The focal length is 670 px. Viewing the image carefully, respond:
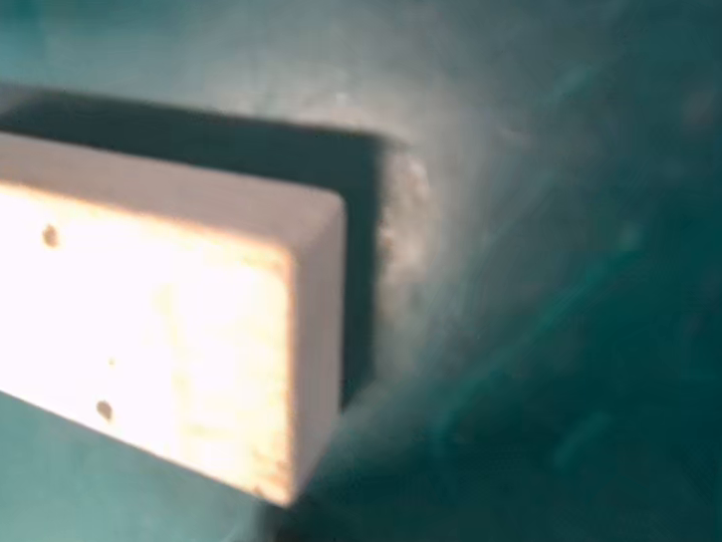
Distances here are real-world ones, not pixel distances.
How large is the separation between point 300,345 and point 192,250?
0.014 meters

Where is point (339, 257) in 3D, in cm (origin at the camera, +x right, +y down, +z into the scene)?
(-0.3, -0.2, 7.2)

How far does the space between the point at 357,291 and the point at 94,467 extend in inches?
2.38

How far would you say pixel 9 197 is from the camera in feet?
0.223

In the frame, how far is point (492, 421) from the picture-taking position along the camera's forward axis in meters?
0.079

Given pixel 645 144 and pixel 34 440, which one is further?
pixel 34 440

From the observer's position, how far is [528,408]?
0.251 feet

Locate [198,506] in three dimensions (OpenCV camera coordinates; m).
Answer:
(-0.025, 0.033, 0.102)

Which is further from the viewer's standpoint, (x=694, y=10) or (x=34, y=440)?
(x=34, y=440)

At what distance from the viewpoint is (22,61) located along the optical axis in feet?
0.261

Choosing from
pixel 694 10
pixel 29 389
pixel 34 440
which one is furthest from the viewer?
pixel 34 440

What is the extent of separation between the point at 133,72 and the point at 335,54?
26 millimetres

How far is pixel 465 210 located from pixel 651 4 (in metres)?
0.023

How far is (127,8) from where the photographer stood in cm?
7.2

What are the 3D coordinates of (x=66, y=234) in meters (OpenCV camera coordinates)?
(-0.032, -0.004, 0.068)

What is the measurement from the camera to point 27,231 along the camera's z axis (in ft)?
0.226

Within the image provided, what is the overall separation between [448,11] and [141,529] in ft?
0.295

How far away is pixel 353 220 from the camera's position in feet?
0.242

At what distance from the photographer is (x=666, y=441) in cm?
7.3

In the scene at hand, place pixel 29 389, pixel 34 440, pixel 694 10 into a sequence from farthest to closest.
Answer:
pixel 34 440, pixel 29 389, pixel 694 10

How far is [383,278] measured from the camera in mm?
76

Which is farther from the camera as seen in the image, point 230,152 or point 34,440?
point 34,440
